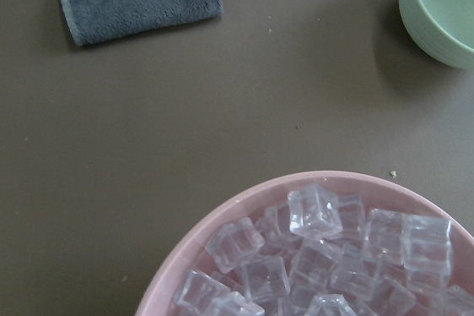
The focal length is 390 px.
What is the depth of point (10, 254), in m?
0.263
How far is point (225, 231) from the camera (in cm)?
22.3
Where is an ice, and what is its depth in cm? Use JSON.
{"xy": [238, 241], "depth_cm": 22.4}
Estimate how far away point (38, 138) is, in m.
0.286
